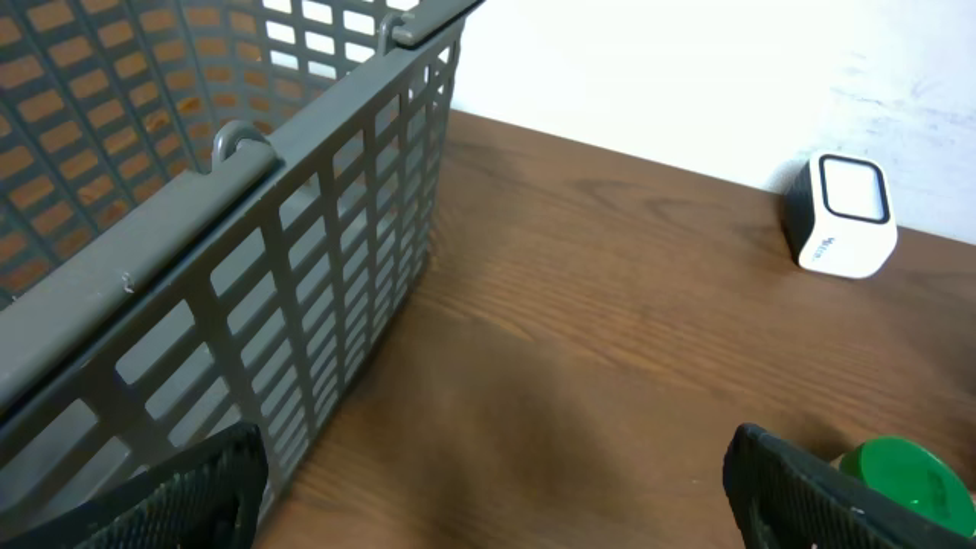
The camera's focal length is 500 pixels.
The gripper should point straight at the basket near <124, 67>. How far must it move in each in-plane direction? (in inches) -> 11.0 inches left; 2.0 inches up
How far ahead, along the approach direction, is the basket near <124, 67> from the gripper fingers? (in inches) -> 13.1 inches
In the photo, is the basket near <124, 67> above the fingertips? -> yes
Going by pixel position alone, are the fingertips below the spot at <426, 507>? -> no
